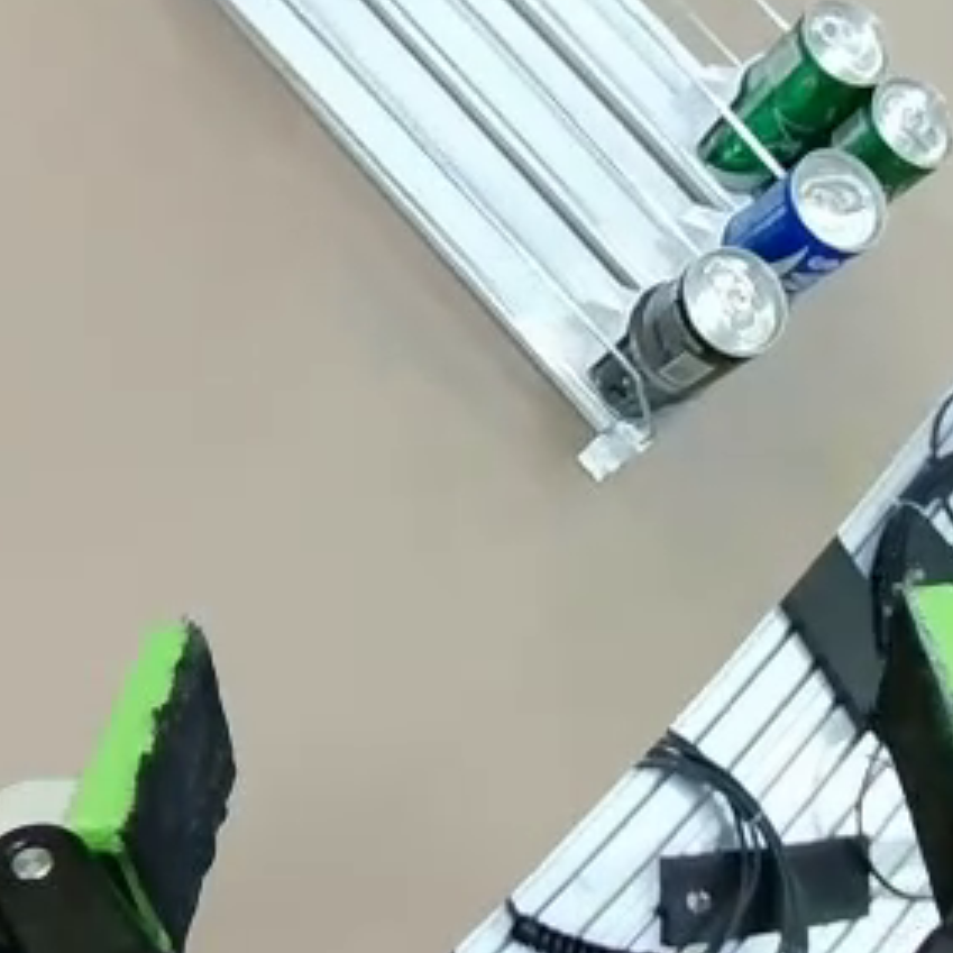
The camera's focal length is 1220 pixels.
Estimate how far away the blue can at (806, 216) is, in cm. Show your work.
Real size ~ 4.8 cm
Opposite edges: (778, 182), (845, 263)
Apparent size = sqrt((845 - 778)**2 + (263 - 182)**2) = 105 px
Depth = focal length * real size / apparent size = 1220 * 4.8 / 105 = 55.8 cm
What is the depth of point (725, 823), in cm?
71.7
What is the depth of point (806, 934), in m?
0.68
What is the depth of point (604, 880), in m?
0.69
